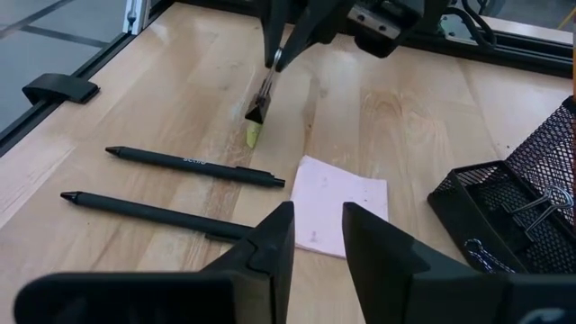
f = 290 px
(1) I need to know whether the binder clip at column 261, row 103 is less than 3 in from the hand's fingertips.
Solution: no
